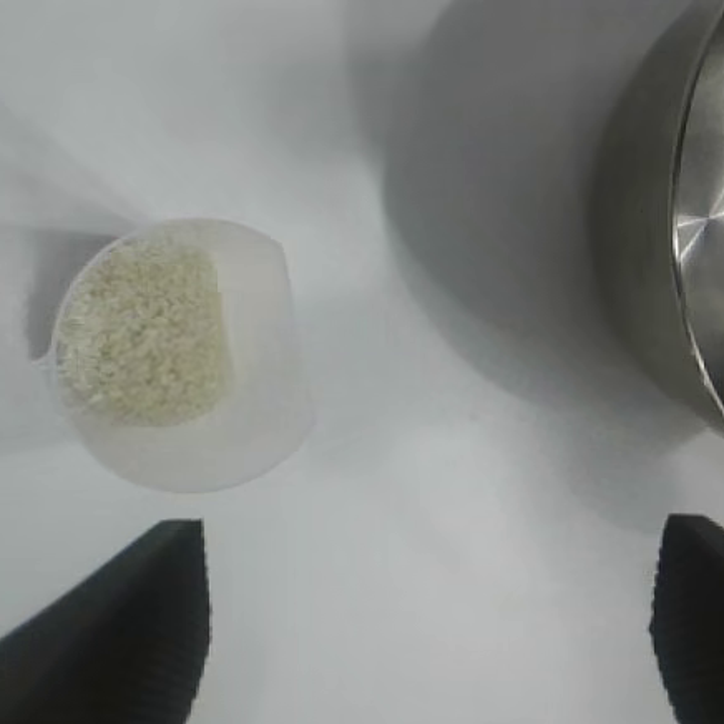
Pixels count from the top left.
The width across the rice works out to 54 mm.
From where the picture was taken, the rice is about 291 mm away.
